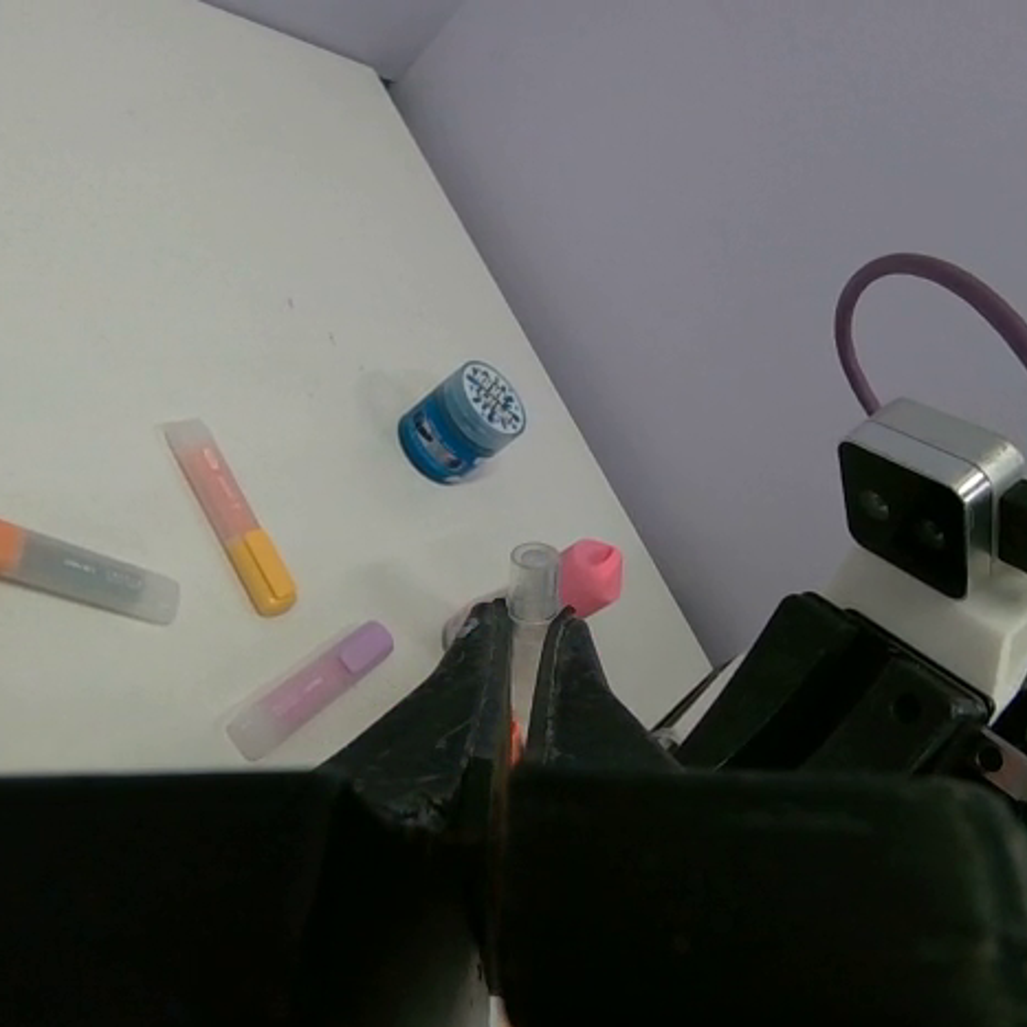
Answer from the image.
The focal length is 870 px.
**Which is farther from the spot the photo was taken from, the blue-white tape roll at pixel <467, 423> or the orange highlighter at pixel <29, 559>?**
the blue-white tape roll

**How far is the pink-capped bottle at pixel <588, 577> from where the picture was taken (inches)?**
19.5 in

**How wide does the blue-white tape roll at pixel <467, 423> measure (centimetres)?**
6.3 cm

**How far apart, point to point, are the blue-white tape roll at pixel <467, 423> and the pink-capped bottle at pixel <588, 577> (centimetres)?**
16.2 cm

